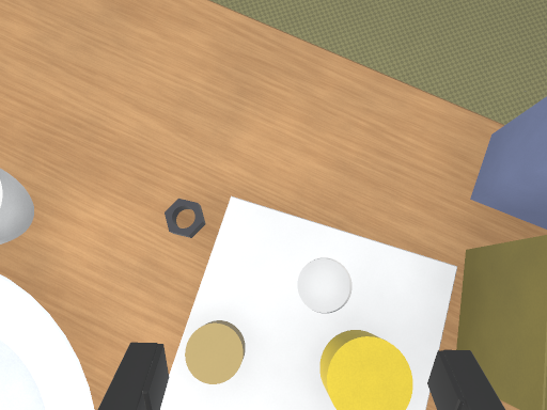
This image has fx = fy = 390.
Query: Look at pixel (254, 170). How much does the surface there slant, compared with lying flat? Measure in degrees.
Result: ~0°
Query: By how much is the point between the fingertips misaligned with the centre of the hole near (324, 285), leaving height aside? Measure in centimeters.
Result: ~3.3 cm
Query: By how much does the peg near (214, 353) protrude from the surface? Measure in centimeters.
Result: ~1.5 cm
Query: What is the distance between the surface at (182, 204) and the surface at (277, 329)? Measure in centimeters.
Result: ~8.5 cm
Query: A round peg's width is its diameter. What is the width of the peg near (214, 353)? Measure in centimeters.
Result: ~2.8 cm
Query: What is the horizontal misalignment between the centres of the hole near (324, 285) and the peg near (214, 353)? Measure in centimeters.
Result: ~6.4 cm
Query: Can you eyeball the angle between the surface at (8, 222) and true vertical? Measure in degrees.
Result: ~4°
